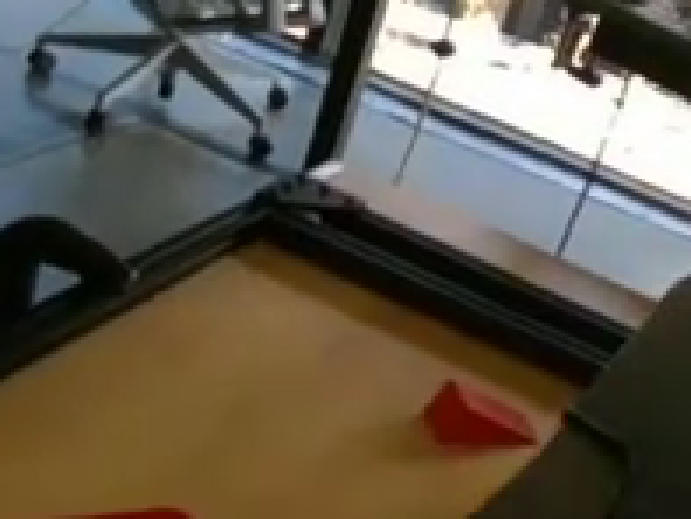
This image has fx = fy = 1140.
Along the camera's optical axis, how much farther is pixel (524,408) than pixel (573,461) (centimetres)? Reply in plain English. 64.1 centimeters.
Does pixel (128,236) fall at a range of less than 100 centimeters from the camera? No
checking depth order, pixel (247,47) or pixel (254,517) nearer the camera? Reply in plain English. Pixel (254,517), by the look of it.
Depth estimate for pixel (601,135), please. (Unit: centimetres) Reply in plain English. Depth: 338.0 centimeters.
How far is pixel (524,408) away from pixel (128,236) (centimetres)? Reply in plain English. 204.8 centimeters or so.
